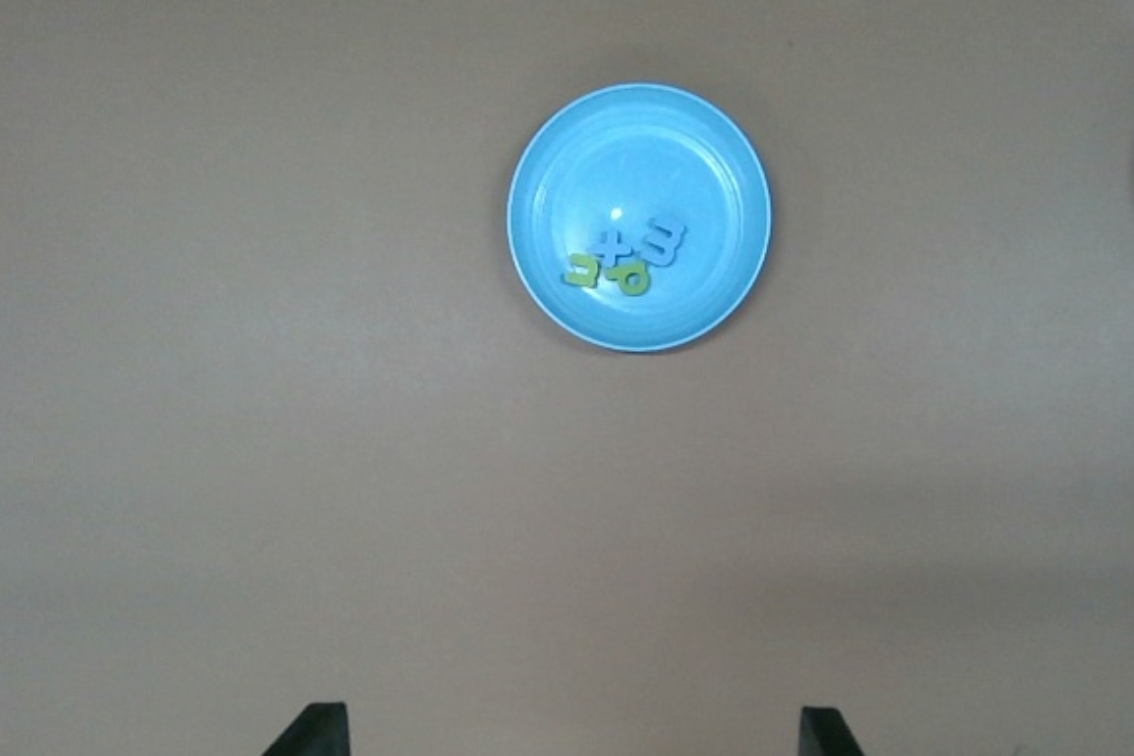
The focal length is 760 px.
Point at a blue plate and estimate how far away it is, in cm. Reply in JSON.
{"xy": [635, 152], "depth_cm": 58.8}
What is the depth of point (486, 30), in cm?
59.1
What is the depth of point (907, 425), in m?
0.61
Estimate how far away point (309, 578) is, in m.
0.63
